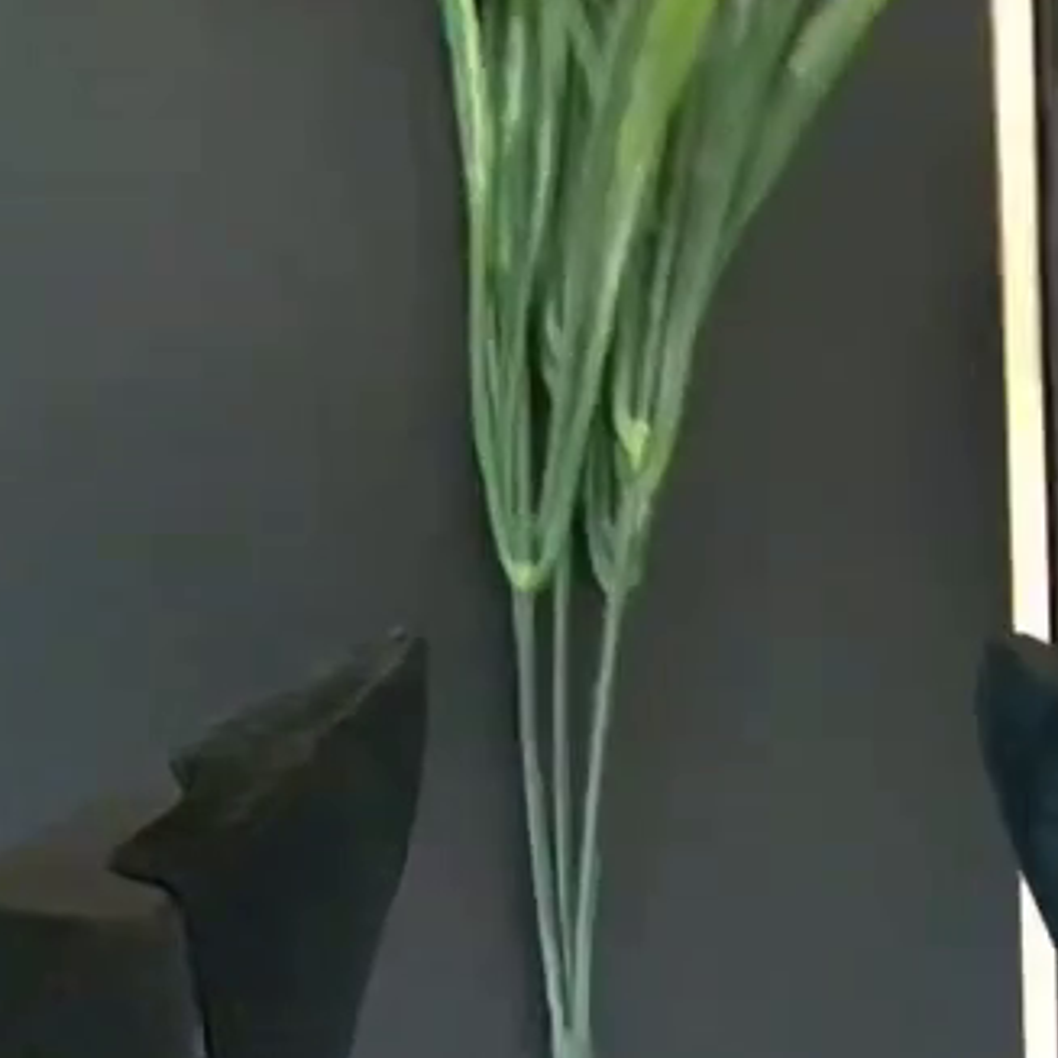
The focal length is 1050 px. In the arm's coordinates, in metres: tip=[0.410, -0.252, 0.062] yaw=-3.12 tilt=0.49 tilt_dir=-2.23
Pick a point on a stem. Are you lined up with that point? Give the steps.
Stem: at (525, 596)
Where the gripper would land: (563, 633)
Error right in the picture: about -0.008 m
Error up in the picture: about 0.006 m
Picture right, in the arm's axes = (cos(yaw), sin(yaw)) = (cos(-3.12), sin(-3.12)) = (-1.000, -0.022)
Picture up, in the arm's axes = (-sin(yaw), cos(yaw)) = (0.022, -1.000)
Move = error right * picture right + error up * picture up = -0.008 * (-1.000, -0.022) + 0.006 * (0.022, -1.000) = (0.008, -0.006) m
Target = tip + move = (0.410, -0.252) + (0.008, -0.006) = (0.418, -0.258) m
Length of the move = sqrt(0.008^2 + (-0.006)^2) = 0.010 m
Lined up (within 0.02 m)? 0.010 < 0.02, so yes
